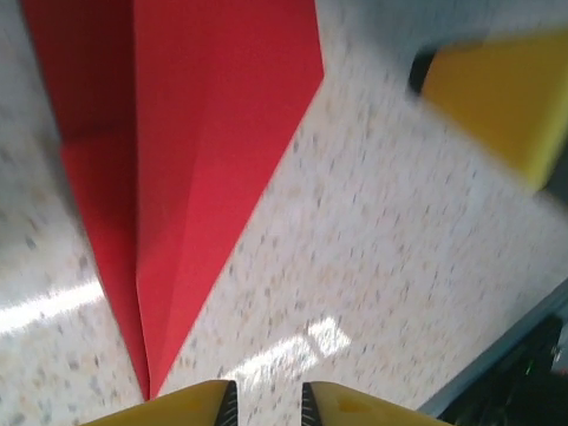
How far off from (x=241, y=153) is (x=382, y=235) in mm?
97

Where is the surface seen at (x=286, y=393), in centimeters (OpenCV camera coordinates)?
(0.1, 8.1, 20.3)

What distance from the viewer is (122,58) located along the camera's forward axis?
0.391 feet

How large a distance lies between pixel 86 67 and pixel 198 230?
0.059 meters

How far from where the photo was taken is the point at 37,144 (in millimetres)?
111

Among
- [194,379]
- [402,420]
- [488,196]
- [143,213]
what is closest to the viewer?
[402,420]

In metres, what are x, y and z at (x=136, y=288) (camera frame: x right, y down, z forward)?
(-0.045, 0.023, 0.137)

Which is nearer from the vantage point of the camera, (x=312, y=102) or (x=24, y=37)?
(x=24, y=37)

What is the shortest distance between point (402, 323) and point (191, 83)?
184mm

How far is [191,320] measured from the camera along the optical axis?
15.5 cm

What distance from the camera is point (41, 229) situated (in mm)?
116

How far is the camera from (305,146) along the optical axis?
0.567 ft

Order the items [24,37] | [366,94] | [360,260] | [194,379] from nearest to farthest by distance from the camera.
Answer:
[24,37], [194,379], [366,94], [360,260]

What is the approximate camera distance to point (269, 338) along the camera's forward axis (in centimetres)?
18.6

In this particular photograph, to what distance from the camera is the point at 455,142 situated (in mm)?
246

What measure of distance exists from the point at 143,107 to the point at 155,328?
0.226 ft

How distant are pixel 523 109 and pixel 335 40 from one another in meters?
0.084

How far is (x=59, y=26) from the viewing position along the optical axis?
10.7 centimetres

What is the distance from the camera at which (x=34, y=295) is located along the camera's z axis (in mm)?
119

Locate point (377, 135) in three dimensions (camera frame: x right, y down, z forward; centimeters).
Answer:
(4.0, -3.3, 20.0)

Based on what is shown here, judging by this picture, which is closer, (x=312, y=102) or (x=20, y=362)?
(x=20, y=362)

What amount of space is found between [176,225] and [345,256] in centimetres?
9.1

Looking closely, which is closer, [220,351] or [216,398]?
[216,398]
